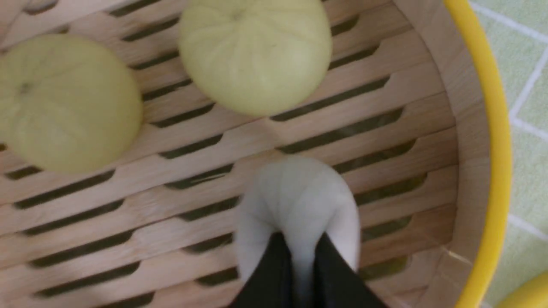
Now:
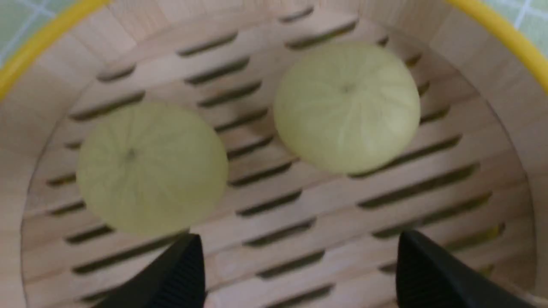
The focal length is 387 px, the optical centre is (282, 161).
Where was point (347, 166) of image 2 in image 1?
[251, 106]
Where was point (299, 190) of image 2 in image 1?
[221, 131]
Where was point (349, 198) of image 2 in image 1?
[269, 142]
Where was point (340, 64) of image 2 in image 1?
out of view
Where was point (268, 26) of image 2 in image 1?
out of view
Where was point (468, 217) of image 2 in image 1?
[389, 162]
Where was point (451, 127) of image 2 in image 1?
[383, 67]
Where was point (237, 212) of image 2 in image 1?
[159, 153]
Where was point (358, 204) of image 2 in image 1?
[278, 148]
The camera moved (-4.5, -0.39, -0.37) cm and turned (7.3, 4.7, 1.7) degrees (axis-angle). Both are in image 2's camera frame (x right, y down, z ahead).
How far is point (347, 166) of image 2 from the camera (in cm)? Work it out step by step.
Same point in image 1: (251, 106)
Lens distortion: small
With the camera's turn undone = (251, 106) rotated by (-7.3, -4.7, -1.7) degrees = (218, 157)
Parallax in x = 218 - 347 = -129 px
Pixels from centre = 218 - 282 = -64 px
Depth = (focal length * move right - pixels from centre * move ahead) / parallax = (387 * (-4.5) - (-64) * (-0.37)) / (-129) = (-1741.5 - 23.68) / (-129) = -1765.18 / (-129) = 13.7 cm
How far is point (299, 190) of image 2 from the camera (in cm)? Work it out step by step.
Same point in image 1: (221, 131)
Lens distortion: small
With the camera's turn undone = (221, 131) rotated by (-7.3, -4.7, -1.7) degrees = (188, 183)
Parallax in x = 188 - 299 = -111 px
Pixels from centre = 188 - 282 = -94 px
Depth = (focal length * move right - pixels from centre * move ahead) / parallax = (387 * (-4.5) - (-94) * (-0.37)) / (-111) = (-1741.5 - 34.78) / (-111) = -1776.28 / (-111) = 16.0 cm
